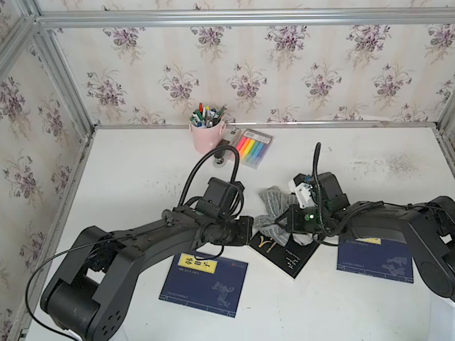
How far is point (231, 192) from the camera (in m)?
0.767
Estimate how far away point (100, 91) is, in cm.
117.4
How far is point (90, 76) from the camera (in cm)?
113.1
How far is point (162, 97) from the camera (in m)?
1.195
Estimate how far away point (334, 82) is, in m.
1.184
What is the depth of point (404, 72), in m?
1.150
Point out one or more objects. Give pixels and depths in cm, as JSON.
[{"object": "pens in cup", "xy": [205, 116], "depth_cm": 112.7}]
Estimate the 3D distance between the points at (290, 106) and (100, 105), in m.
0.618
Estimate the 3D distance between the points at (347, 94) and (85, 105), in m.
0.848
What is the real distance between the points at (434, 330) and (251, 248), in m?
0.448
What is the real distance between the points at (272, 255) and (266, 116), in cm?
51.3
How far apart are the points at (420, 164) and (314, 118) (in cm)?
36.6
